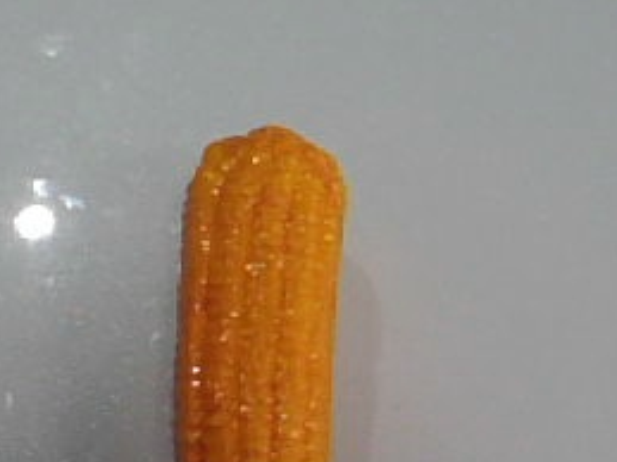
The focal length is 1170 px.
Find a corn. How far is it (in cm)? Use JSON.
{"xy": [268, 191], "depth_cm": 31.6}
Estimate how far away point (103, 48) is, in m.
0.396
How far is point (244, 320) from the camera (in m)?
0.301
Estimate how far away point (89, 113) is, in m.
0.383
